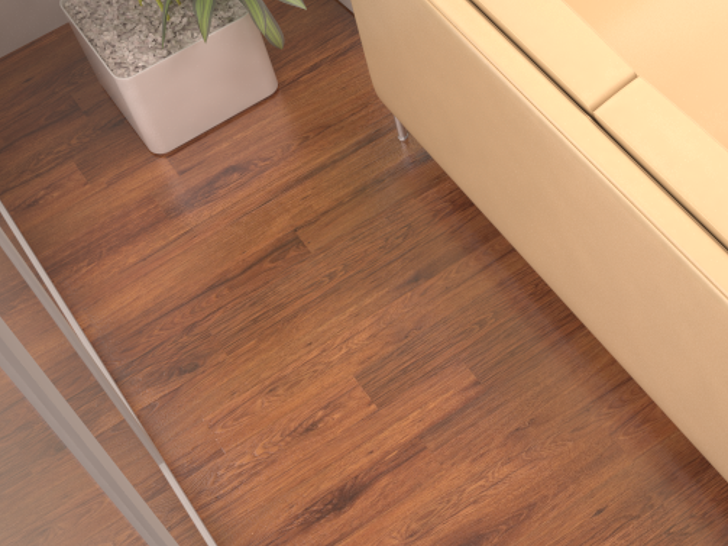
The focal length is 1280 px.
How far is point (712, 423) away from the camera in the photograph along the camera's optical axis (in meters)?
2.57

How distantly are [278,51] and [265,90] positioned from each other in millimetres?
194

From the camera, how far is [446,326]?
3.26 meters

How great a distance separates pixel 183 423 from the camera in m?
3.24

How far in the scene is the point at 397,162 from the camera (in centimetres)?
361

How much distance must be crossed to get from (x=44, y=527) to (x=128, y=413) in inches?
87.2

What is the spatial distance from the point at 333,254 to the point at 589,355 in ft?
2.51

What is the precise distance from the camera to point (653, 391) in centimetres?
279

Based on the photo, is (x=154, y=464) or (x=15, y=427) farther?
(x=154, y=464)

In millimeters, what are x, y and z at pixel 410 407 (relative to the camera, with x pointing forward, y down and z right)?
(3142, 332, 113)

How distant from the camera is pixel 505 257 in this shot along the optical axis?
3.36 m

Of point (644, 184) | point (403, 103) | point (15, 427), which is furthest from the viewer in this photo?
point (403, 103)

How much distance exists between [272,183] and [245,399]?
0.70 m

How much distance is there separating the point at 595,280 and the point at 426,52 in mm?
659

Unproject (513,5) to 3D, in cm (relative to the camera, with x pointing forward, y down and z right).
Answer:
(270, -56, 31)

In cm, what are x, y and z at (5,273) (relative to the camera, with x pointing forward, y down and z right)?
(181, 0, -49)

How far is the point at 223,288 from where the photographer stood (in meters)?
3.47

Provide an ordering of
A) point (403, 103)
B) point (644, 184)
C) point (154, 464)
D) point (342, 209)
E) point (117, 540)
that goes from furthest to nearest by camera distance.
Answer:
point (342, 209)
point (403, 103)
point (154, 464)
point (644, 184)
point (117, 540)

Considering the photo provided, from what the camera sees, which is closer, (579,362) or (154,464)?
(154,464)

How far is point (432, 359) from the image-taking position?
3.21 metres

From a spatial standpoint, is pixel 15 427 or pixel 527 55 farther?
pixel 527 55

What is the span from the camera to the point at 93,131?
3.90m

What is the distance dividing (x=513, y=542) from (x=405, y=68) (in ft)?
3.83
